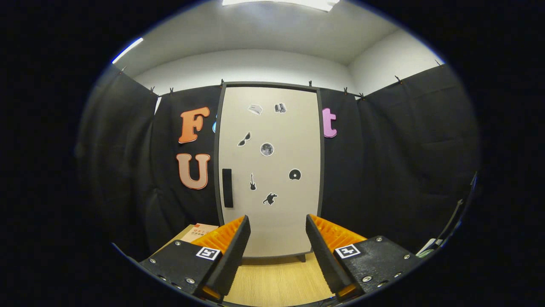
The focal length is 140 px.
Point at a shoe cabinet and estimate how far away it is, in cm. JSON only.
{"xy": [293, 127], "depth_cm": 49.2}
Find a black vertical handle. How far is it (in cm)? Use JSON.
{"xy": [228, 188], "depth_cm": 44.4}
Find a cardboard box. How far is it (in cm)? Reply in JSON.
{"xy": [199, 231], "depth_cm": 59.7}
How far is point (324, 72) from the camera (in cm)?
129.3
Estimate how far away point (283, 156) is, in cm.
48.9
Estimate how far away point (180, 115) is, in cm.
93.5
